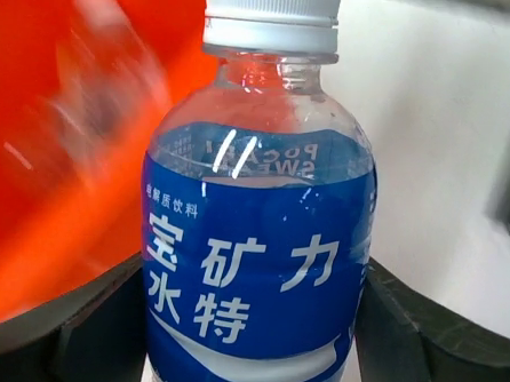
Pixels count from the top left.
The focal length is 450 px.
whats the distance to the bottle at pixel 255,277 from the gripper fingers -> The fingertips are 2 inches from the bottle at pixel 255,277.
